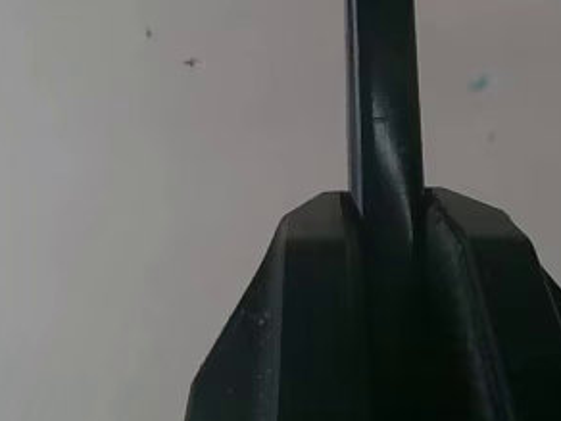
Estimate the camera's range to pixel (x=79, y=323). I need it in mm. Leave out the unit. 173
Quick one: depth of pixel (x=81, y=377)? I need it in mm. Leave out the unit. 167
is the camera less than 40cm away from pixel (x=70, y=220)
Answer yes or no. yes
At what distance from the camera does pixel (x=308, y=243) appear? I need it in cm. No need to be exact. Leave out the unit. 7
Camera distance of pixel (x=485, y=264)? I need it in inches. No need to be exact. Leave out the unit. 3
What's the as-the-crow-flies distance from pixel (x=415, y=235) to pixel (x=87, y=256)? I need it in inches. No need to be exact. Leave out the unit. 4
